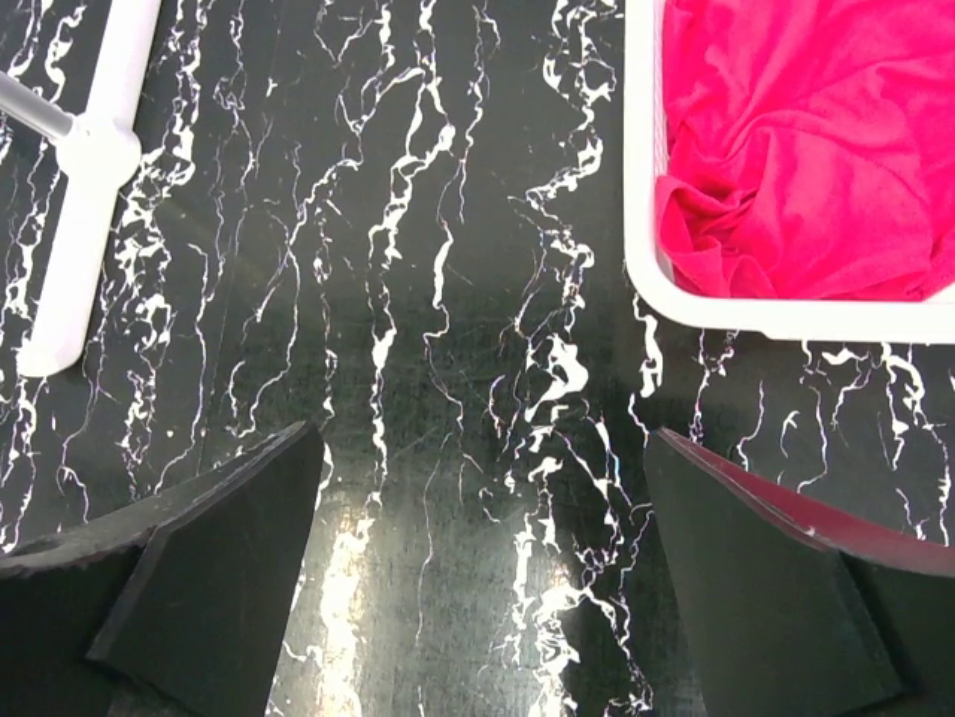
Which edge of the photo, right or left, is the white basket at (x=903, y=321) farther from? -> left
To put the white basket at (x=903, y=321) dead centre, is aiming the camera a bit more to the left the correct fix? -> no
